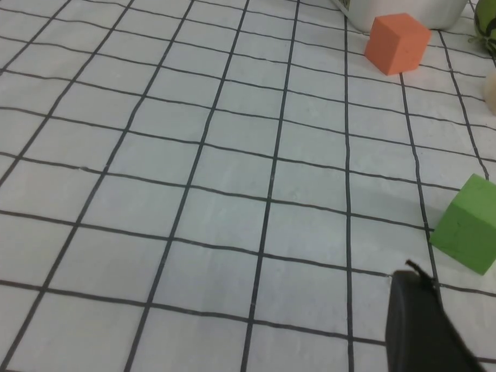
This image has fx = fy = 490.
Question: Which direction should a lid resting on the orange cube located at <398, 37> be shifted in the image to cover the green cube located at <485, 213> instead, left or right?
Answer: right

Question: If a robot misplaced the orange cube located at <398, 37> onto the green cube located at <485, 213>'s location, which direction in the image fixes it, left or right?
Answer: left

Question: If the two were slid sideways, each keeping its distance from the camera, until they overlapped in the picture, which of the green cube located at <485, 213> or the orange cube located at <398, 37> would be on top?
Answer: the green cube

Question: Sorting by position in the frame with the highest in the image listed first, which of the orange cube located at <398, 37> or the green cube located at <485, 213> comes first?
Answer: the orange cube

